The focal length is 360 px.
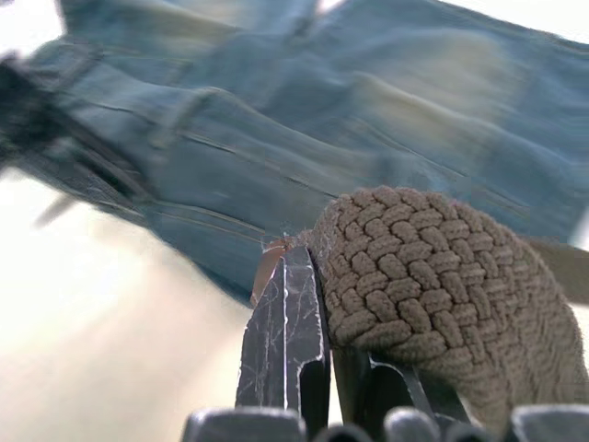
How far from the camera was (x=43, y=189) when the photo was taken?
25.0 centimetres

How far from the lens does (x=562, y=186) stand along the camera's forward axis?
0.684ft

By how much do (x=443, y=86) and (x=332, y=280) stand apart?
0.246 m

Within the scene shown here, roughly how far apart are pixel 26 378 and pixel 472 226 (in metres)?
0.217

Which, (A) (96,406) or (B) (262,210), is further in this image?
(B) (262,210)

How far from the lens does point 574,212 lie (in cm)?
19.9

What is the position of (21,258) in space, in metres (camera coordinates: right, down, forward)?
(-0.169, 0.022, 0.221)

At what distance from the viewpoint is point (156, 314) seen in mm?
196

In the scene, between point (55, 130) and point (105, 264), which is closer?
point (105, 264)

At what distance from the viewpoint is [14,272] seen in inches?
8.49

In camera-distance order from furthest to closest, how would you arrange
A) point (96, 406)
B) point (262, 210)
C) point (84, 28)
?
point (84, 28)
point (262, 210)
point (96, 406)

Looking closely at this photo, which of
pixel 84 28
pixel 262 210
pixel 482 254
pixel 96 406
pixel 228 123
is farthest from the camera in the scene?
pixel 84 28

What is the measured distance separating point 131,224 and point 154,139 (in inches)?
2.71

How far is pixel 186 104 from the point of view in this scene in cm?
28.2

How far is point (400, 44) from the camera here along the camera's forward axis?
30.0 cm

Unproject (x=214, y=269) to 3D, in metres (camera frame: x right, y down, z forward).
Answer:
(-0.044, 0.026, 0.198)

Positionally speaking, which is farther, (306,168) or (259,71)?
(259,71)

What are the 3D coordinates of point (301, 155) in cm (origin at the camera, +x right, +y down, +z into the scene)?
(0.4, -4.4, 23.8)

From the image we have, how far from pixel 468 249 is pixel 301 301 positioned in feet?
0.110

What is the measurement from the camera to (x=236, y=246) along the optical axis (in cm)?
20.3

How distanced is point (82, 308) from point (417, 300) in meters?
0.199

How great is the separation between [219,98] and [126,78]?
95 millimetres

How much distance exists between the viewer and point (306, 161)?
0.234m
